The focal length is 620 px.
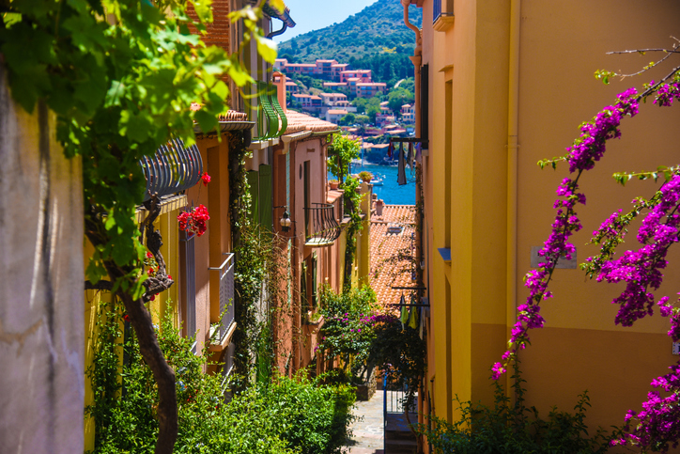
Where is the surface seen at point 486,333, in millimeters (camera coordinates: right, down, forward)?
(1252, 910, 5352)

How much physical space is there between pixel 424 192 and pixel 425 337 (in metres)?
3.15

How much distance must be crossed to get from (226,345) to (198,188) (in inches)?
100

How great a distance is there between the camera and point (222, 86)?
1.67 m

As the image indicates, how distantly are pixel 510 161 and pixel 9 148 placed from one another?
415cm

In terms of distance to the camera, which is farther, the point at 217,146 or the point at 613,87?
the point at 217,146

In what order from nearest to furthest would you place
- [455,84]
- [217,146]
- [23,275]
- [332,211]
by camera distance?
[23,275] → [455,84] → [217,146] → [332,211]

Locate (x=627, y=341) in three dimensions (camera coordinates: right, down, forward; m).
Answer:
(2.33, 0.93, 5.05)

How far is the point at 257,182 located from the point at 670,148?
8.41 metres

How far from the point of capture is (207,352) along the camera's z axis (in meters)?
7.86

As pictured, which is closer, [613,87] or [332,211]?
[613,87]

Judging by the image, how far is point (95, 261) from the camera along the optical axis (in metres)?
2.12

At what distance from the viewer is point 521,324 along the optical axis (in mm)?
3943

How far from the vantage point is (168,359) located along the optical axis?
6.25 metres

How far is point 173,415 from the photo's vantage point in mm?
2711

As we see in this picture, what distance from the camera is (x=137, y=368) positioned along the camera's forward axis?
555 centimetres

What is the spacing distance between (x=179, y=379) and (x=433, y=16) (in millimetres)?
5820

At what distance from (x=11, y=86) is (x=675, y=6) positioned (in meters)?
4.89

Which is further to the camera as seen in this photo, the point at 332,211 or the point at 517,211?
the point at 332,211

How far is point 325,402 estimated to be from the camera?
10148 mm

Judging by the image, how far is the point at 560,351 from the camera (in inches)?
204

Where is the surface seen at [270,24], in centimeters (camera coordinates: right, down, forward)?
(-150, -433, 1337)

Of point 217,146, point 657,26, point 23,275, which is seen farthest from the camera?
point 217,146
